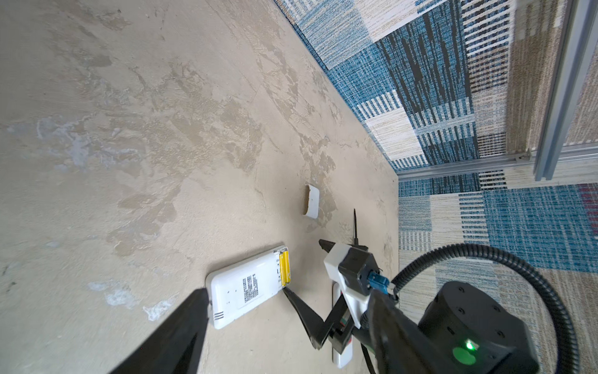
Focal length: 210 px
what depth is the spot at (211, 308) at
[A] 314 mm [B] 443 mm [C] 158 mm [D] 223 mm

D

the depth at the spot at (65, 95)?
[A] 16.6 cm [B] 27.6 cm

A

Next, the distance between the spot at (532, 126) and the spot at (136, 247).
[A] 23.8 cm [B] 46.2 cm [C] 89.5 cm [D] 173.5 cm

C

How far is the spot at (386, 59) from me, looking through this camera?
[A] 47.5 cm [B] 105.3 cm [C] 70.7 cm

A

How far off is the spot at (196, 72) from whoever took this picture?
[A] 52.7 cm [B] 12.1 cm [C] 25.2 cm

C

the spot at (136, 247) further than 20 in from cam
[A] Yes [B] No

B

